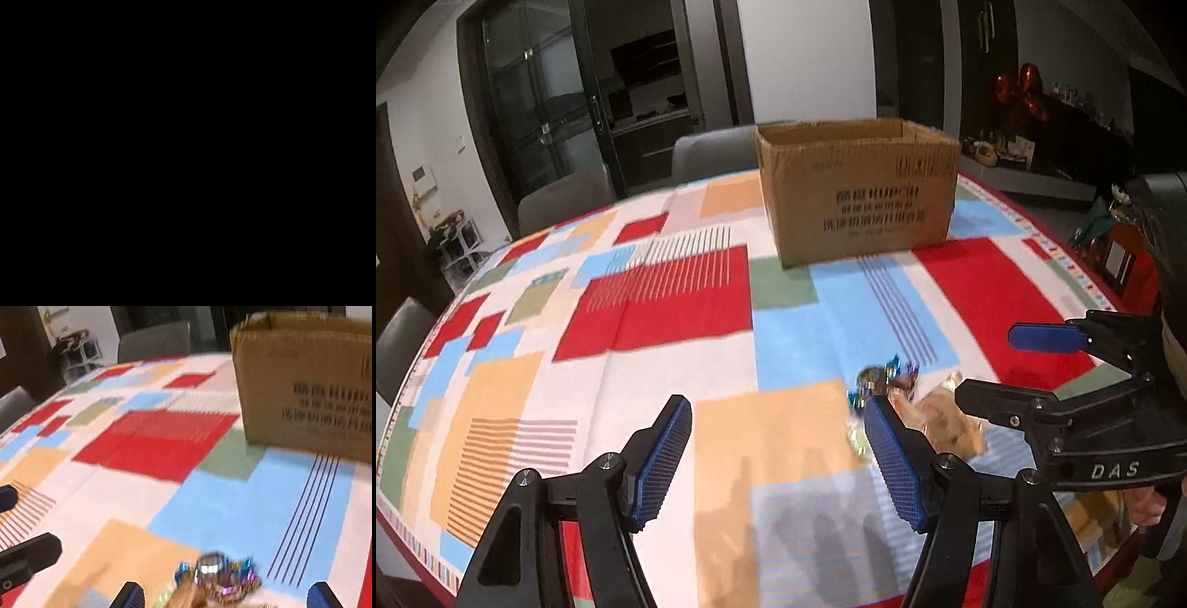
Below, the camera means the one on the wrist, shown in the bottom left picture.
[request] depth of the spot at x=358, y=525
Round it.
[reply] It's 8 inches away.
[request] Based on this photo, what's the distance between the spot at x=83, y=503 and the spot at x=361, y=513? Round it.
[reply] It comes to 13 inches.
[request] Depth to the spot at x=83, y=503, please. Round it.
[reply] That's 14 inches.
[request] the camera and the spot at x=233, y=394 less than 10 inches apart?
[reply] No
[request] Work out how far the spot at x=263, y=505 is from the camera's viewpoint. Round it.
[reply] Roughly 10 inches.
